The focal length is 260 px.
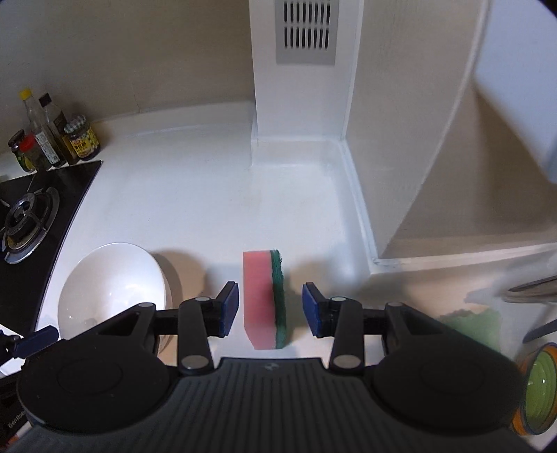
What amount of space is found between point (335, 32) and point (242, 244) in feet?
1.046

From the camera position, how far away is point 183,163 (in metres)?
0.459

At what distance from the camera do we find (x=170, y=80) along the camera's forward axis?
17.54 inches

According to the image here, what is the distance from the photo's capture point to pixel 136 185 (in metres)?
0.431

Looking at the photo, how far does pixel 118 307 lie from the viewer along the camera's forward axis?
29.2 cm

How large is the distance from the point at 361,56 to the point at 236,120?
0.315 metres

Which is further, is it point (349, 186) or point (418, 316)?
point (349, 186)

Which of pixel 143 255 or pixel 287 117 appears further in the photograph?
pixel 287 117

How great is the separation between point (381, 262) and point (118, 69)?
59.5cm

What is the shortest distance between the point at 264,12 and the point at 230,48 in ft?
0.598

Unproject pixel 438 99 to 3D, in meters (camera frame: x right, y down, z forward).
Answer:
(0.113, -0.085, 0.134)

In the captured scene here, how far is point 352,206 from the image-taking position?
334 mm

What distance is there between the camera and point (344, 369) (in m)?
0.055

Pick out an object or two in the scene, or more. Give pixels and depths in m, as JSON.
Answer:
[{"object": "bowl", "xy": [111, 289], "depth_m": 0.293}, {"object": "vented wall column", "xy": [303, 70], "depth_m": 0.314}]

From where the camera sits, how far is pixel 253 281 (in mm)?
207

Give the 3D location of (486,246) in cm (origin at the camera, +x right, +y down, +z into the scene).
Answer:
(28.2, 2.8, 25.3)

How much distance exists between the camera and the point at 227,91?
477mm

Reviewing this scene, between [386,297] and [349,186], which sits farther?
[349,186]
